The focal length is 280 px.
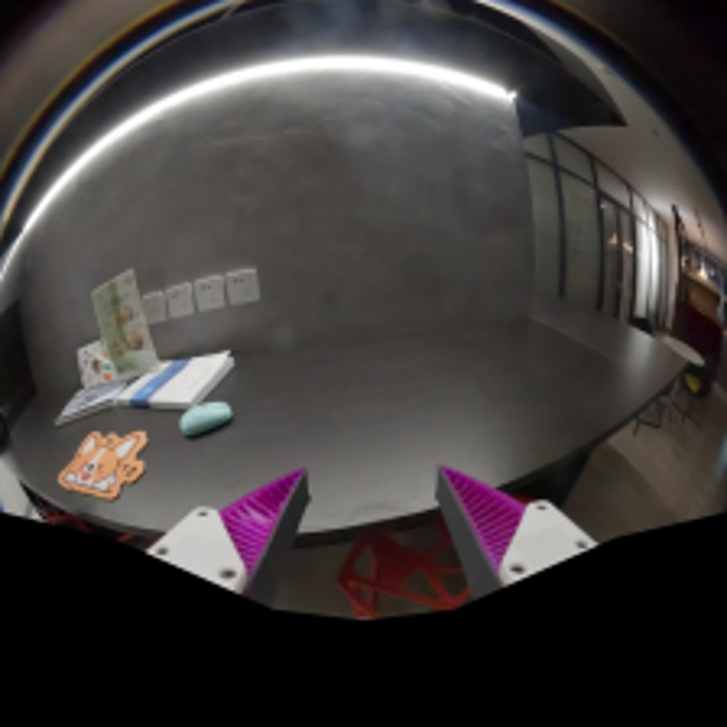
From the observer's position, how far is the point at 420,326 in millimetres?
868

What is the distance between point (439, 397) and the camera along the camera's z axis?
0.498 metres

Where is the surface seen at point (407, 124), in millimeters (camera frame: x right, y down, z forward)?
(130, -712, 613)

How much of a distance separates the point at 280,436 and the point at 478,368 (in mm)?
431

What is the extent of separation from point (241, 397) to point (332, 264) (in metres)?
0.431

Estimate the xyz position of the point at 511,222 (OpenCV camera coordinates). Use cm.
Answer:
(50.0, -47.7, 78.4)

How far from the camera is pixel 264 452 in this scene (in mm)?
392

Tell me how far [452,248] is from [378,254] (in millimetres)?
238

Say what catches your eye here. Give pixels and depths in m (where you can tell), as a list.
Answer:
- orange patterned mat (108, 462)
- dark grey table (423, 407): 0.474 m
- small pale mouse (209, 417): 0.438 m

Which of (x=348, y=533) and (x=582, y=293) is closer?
(x=348, y=533)

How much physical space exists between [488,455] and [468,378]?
233 millimetres

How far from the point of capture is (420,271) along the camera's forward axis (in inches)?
31.54

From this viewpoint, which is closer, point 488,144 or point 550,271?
point 488,144

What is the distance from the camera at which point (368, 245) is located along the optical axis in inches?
29.37

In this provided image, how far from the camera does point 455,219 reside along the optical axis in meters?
0.756

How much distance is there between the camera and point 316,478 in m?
0.341

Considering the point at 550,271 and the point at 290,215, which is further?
the point at 550,271

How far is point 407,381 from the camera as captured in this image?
0.564 m
